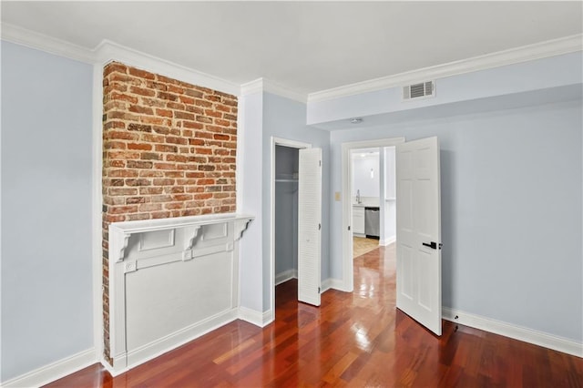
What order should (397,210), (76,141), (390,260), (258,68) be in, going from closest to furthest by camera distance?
(76,141)
(258,68)
(397,210)
(390,260)

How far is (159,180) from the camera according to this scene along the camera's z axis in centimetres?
277

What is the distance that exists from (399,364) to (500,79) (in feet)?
8.55

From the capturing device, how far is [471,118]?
3.30 m

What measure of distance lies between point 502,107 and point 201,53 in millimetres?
2927

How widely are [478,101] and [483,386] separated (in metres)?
2.41

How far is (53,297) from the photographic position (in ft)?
7.83

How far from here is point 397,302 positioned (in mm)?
3789

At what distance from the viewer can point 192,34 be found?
2271mm

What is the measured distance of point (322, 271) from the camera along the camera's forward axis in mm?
4332

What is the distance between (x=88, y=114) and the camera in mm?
2543

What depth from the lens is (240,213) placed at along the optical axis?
3.46m

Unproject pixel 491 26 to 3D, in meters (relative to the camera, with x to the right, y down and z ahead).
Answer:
(1.41, -1.18, 2.15)

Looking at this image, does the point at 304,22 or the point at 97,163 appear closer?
the point at 304,22

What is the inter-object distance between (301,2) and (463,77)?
1807 millimetres

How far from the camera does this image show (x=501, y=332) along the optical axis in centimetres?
315

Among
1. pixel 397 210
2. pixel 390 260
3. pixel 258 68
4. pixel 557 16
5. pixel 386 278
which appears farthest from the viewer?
pixel 390 260

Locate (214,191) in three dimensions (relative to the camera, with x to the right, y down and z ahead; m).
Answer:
(-0.82, -0.02, 3.24)

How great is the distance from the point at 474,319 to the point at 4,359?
13.8 ft

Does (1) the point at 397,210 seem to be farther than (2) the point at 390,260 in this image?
No

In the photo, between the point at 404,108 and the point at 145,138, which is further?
the point at 404,108

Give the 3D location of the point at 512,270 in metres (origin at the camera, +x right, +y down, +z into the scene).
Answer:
(2.24, 0.77, 3.10)

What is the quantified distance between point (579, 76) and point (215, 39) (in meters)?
2.81
